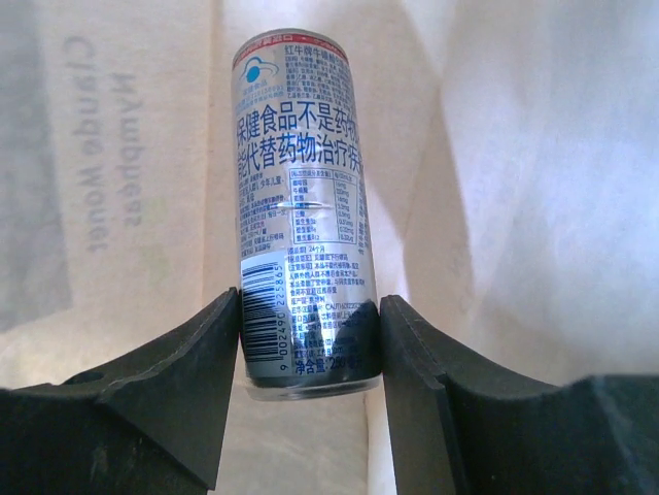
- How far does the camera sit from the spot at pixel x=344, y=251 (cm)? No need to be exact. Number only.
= 14
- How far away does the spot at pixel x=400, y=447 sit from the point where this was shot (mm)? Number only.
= 108
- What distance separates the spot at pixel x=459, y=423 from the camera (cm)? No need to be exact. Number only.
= 6
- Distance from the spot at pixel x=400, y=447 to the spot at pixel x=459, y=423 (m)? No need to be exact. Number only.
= 0.06
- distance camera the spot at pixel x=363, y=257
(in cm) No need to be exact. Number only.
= 14
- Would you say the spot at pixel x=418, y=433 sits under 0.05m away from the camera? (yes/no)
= No.
